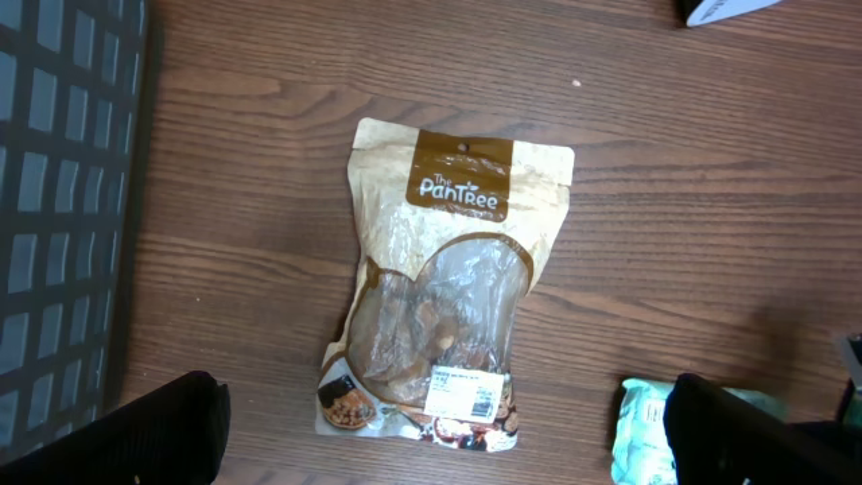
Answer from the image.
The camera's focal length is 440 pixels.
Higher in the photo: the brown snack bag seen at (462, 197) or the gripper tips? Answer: The brown snack bag seen at (462, 197).
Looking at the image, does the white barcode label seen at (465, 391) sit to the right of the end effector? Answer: Yes.
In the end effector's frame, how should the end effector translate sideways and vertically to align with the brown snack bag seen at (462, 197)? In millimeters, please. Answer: 18 mm to the right / 30 mm down.
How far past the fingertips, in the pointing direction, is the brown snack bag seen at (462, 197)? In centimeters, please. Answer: 21.0 cm.
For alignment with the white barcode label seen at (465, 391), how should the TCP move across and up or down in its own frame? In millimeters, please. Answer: 20 mm to the right / 147 mm down.
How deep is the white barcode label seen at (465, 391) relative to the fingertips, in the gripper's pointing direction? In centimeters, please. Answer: 15.1 cm.
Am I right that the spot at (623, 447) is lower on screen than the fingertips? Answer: Yes.
